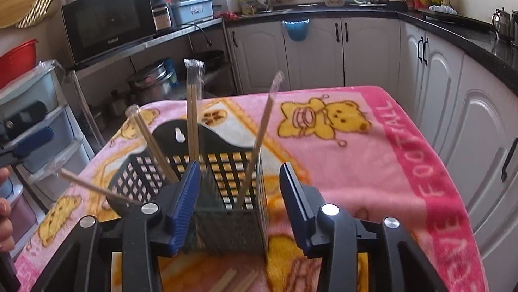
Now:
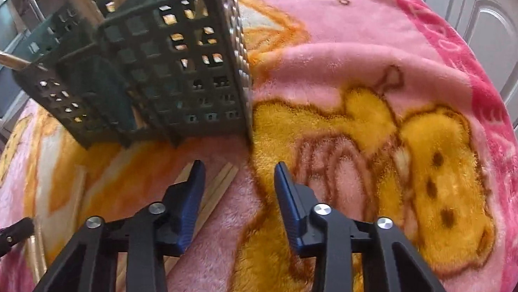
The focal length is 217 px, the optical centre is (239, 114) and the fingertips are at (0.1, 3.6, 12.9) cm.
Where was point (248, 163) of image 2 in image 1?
[264, 270]
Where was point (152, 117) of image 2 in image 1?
[211, 243]
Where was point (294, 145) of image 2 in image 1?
[290, 262]
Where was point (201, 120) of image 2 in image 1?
[239, 247]
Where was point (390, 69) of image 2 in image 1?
[361, 211]
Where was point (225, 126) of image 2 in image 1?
[252, 250]
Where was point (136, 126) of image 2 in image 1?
[198, 245]
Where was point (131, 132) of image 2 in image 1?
[191, 246]
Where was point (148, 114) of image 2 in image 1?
[208, 241]
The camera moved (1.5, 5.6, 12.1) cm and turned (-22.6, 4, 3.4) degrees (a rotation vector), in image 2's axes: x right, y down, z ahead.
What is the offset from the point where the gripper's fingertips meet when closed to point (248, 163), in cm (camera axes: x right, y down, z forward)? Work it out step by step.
Match in image 1: (264, 270)
Lens distortion: too large to triangulate
Estimated depth: about 14.1 cm
Right of the camera = (x - centre x) * depth / focal length = (248 - 239) * 14.1 / 217 = 0.6 cm
Down from the camera = (y - centre y) * depth / focal length = (163 - 114) * 14.1 / 217 = 3.2 cm
From the fingertips = (right, down, depth) - fingertips = (0.6, 3.2, 14.1) - (0.1, 3.6, 12.9) = (0.5, -0.4, 1.2) cm
Is that point where the fingertips would close? maybe
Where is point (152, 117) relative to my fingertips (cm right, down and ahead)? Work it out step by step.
Match in image 1: (211, 243)
Lens distortion: large, but it has little effect on this depth
Without the rotation = (211, 243) rotated by (22.6, -4, -3.4) degrees = (204, 147)
Disparity in x = 204 - 152 = 52 px
Pixels from centre = 204 - 239 = -35 px
Depth = (focal length * move right - pixels from centre * move ahead) / disparity = (217 * 1.5 - (-35) * 12.1) / 52 = (325.5 - (-423.5)) / 52 = 749 / 52 = 14.4 cm
Right of the camera: about -6.1 cm
Down from the camera: about 0.2 cm
From the fingertips = (right, down, depth) - fingertips = (-6.1, 0.2, 14.4) - (0.1, 3.6, 12.9) = (-6.2, -3.4, 1.5) cm
Is that point where the fingertips would close? no
